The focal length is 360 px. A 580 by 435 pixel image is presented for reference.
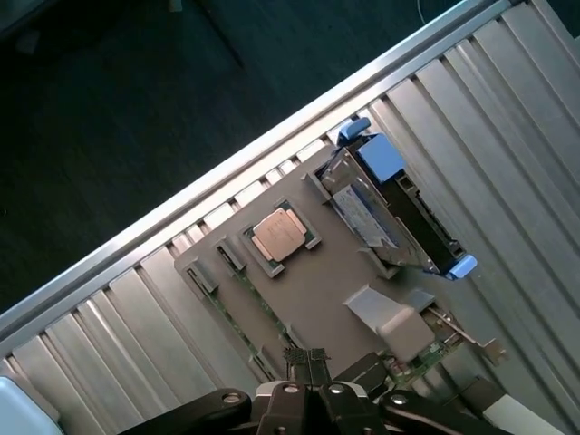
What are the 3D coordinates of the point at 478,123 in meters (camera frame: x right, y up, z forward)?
(0.209, 0.109, 0.392)

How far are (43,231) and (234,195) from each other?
43.96 inches

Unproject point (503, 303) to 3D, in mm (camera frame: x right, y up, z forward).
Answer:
(233, -89, 385)

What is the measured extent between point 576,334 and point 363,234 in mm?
277

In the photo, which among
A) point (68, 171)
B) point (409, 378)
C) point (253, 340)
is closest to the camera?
point (409, 378)

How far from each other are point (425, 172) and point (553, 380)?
0.26 m

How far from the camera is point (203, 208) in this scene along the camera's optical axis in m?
0.38

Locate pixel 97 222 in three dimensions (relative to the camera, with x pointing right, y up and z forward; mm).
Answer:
(-646, -2, 1194)

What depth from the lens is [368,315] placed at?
0.978 ft

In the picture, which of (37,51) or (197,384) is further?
(37,51)

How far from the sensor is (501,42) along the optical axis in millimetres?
399

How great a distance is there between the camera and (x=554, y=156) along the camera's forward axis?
1.292ft

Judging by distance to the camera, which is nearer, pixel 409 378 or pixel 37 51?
pixel 409 378

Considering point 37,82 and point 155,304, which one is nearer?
point 155,304

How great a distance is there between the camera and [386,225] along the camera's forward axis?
251 mm

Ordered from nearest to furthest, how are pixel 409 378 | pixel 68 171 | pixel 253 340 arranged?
pixel 409 378 < pixel 253 340 < pixel 68 171

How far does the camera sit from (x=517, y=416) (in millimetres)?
293

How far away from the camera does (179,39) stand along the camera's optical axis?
1253 millimetres

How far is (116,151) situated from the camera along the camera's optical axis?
3.988 feet

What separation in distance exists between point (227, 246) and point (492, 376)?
31.6 cm

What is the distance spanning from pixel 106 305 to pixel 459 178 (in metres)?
0.40

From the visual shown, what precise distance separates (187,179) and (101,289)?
883 millimetres

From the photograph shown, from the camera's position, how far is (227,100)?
4.073 ft
